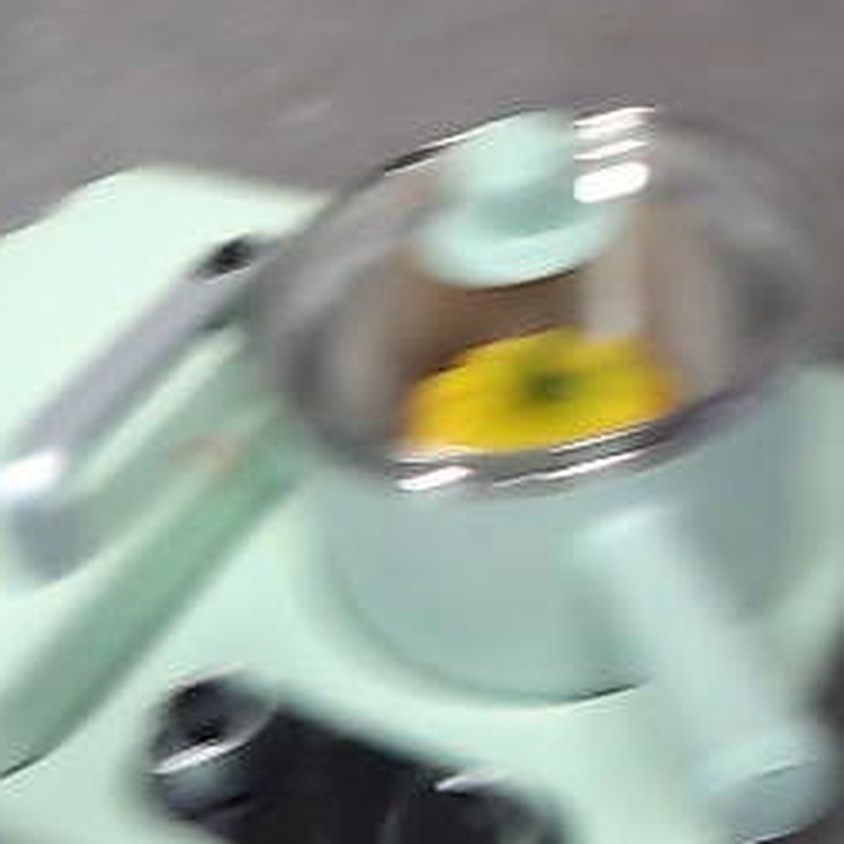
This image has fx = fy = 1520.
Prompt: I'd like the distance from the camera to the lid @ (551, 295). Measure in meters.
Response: 0.423

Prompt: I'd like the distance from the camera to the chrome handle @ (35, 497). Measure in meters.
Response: 0.442

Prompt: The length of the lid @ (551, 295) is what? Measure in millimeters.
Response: 148

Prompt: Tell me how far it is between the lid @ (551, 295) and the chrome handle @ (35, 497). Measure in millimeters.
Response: 159

